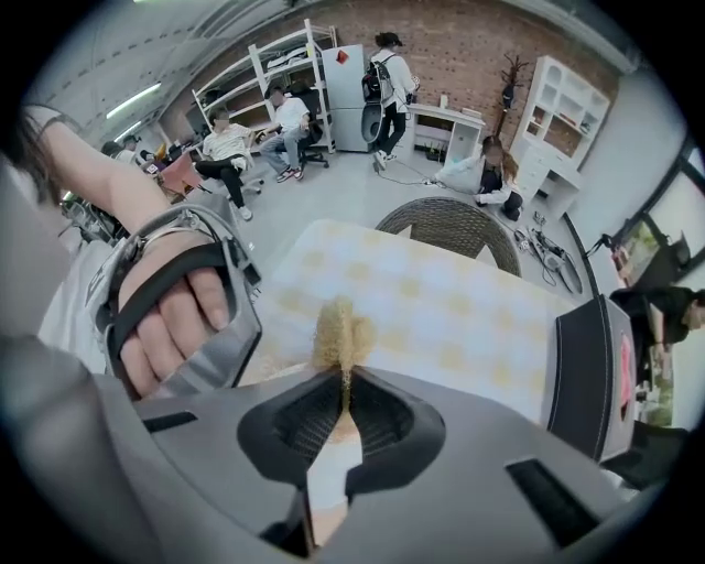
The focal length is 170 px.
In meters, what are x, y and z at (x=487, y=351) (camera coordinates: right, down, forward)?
(0.174, 0.084, 0.164)

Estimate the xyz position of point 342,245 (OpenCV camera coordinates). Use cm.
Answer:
(-0.9, -6.3, 26.0)

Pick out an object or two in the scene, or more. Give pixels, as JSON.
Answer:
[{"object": "plate", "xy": [322, 492]}, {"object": "yellow sponge", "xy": [339, 332]}]

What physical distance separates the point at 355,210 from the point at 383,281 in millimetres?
1463

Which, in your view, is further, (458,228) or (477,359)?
(458,228)

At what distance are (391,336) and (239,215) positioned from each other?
2.029 metres

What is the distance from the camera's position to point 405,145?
73.11 inches

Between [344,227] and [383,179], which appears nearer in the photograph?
[344,227]

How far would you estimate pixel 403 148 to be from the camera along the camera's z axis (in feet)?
6.205

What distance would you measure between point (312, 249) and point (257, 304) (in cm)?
11.9

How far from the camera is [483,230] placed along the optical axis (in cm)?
46.4

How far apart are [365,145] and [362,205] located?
134.3 centimetres

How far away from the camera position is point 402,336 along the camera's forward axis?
0.616ft

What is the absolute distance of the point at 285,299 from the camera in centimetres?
22.3

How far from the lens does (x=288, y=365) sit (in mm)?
181

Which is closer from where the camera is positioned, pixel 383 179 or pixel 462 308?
pixel 462 308

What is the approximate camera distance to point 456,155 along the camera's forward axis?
5.810 ft

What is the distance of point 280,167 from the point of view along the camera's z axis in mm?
1806
